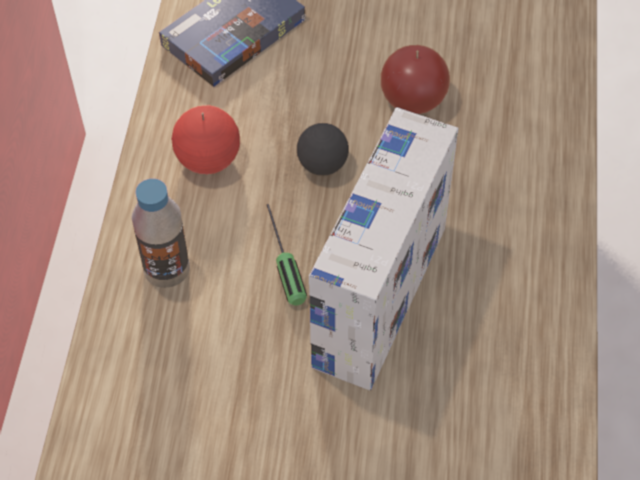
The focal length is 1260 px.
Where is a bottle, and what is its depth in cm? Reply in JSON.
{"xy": [160, 235], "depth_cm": 121.4}
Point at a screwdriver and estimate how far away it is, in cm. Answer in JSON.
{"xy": [289, 273], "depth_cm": 127.7}
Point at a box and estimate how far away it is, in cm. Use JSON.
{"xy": [228, 34], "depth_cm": 145.5}
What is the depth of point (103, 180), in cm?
241.5
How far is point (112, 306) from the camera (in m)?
1.280
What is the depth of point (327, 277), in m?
1.096
